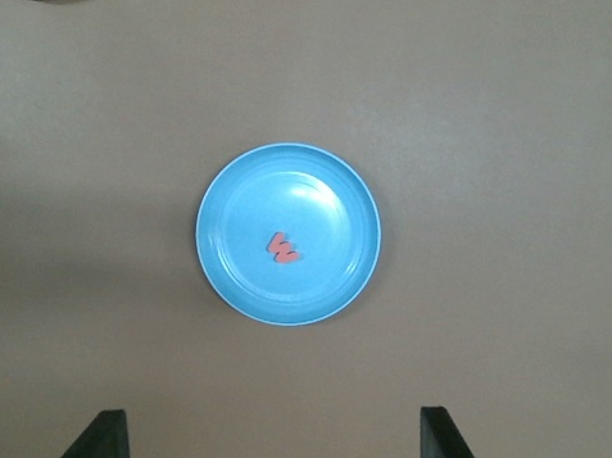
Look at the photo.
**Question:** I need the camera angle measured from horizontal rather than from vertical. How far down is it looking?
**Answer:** 84 deg

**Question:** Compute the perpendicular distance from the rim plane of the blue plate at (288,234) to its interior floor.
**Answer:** 1.6 cm

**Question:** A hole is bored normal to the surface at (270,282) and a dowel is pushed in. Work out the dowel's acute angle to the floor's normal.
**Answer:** 2 deg

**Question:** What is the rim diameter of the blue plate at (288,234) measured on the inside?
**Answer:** 18.6 cm

